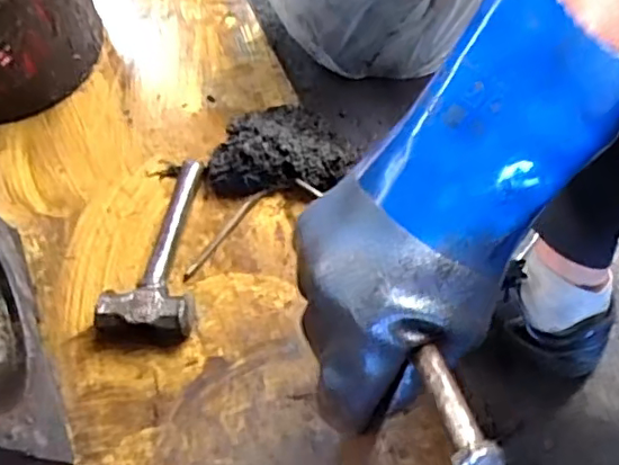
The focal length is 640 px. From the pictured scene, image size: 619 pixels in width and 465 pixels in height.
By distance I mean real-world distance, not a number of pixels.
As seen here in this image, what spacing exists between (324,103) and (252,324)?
0.31 metres

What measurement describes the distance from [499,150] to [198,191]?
0.59m

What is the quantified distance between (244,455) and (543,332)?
32.8 centimetres

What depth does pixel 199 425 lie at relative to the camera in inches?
27.12

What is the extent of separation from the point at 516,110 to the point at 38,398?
0.58 m

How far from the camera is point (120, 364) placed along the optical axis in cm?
72.8

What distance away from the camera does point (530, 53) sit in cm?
24.5

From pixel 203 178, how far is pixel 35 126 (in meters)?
0.24

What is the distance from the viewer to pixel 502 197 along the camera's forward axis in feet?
0.85

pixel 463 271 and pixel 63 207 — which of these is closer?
pixel 463 271

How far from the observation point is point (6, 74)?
804mm

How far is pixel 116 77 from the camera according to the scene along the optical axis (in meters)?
0.90

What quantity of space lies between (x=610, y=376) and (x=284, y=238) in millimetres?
402

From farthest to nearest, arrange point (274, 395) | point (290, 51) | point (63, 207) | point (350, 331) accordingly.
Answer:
point (290, 51) → point (63, 207) → point (274, 395) → point (350, 331)

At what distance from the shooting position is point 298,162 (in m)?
0.78

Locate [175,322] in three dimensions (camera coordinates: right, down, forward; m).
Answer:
(-0.140, 0.096, 0.704)

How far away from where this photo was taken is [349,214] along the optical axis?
0.28 meters

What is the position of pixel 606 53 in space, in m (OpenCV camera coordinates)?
(0.122, -0.073, 0.252)

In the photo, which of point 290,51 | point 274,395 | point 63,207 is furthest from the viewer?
point 290,51

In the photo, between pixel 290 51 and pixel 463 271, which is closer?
pixel 463 271

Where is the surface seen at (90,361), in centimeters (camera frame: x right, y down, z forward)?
(-23.5, 14.1, 73.2)

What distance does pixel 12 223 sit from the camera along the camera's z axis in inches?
32.05

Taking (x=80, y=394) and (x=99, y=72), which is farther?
(x=99, y=72)
